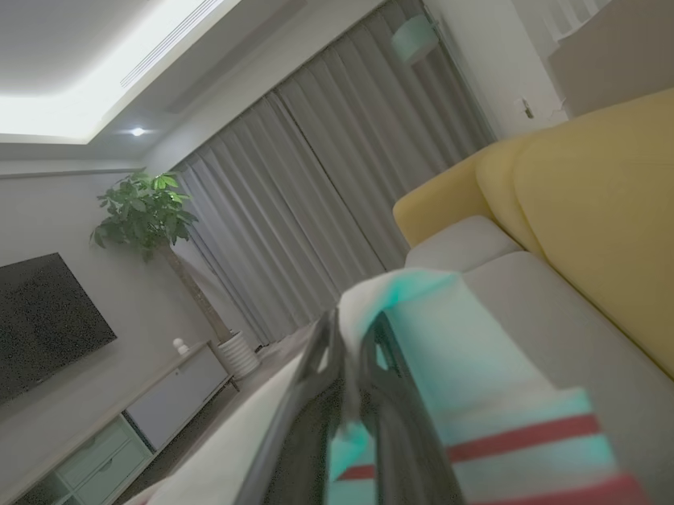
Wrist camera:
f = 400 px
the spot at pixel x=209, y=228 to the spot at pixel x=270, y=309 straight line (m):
1.04
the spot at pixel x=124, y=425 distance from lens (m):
2.23
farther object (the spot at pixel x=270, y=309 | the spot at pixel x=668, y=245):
spot at pixel x=270, y=309
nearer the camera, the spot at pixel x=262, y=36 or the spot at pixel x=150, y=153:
spot at pixel x=262, y=36
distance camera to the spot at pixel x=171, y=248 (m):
3.58
